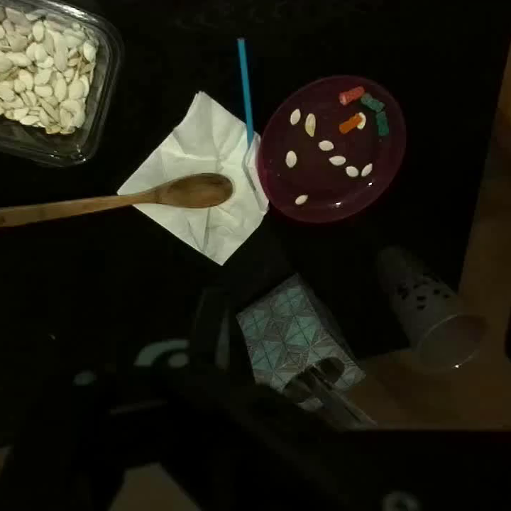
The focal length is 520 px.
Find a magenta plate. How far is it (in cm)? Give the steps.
Position in the image: (341, 194)
Endpoints: (274, 205), (387, 92)
Size in the image = √((387 − 274)² + (205 − 92)²) = 160 px
Real size ≈ 18.7 cm
Depth = focal length × real size ÷ size in the image = 520 × 18.7 ÷ 160 = 60.8 cm
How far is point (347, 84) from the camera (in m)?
0.583
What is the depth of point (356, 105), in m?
0.605
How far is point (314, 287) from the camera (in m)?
0.762
